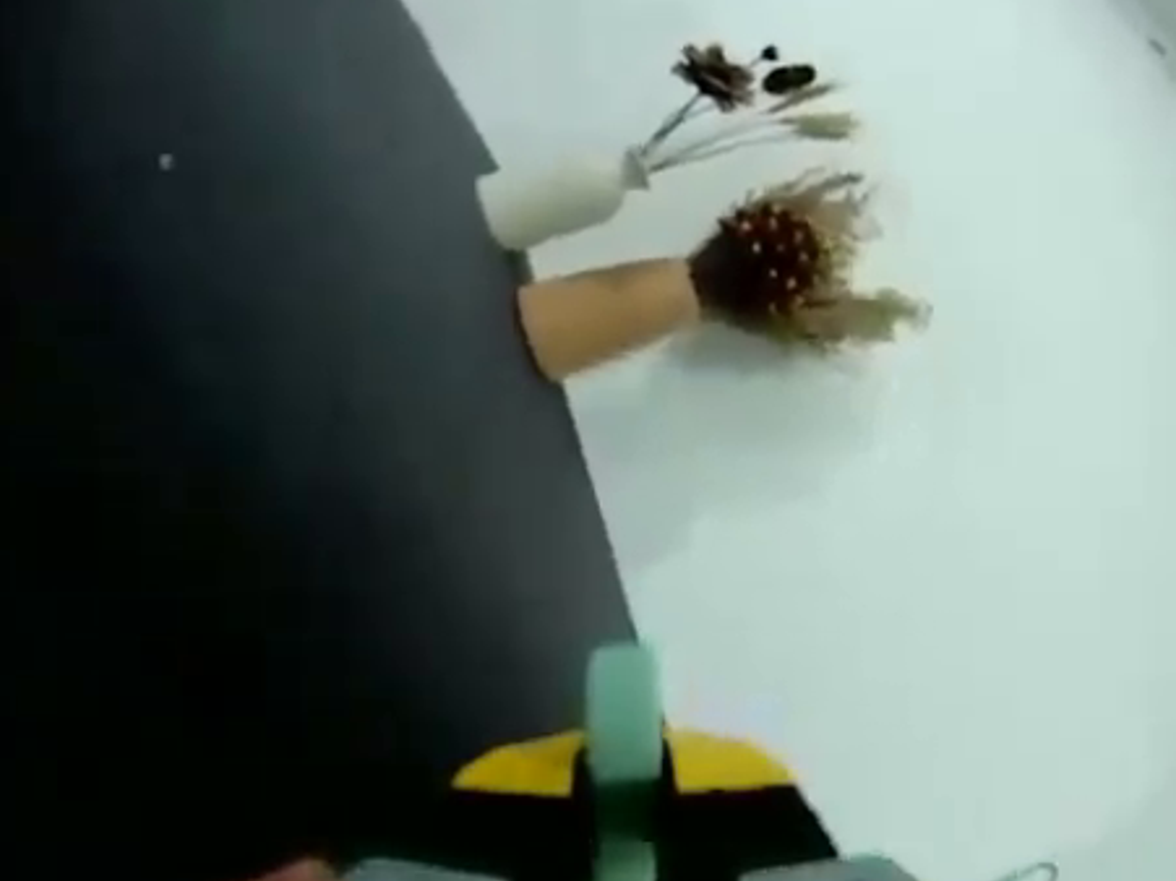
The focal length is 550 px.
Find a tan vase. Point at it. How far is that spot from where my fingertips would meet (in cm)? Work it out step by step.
Where the fingertips would meet: pixel (615, 683), depth ≈ 12.4 cm
Tan vase: pixel (585, 321), depth ≈ 41.9 cm
Forward = object depth - fingertip depth = 41.9 - 12.4 = 29.5 cm
Right of the fingertips ≈ -2.9 cm
Down from the fingertips ≈ -16.8 cm
Total distance = √(forward² + right² + down²) = √(29.5² + (-2.9)² + (-16.8)²) = 34.1 cm
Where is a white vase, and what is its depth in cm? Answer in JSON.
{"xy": [543, 204], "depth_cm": 40.6}
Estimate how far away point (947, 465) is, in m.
0.531
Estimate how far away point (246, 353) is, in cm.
10.0
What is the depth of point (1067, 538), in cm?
51.3
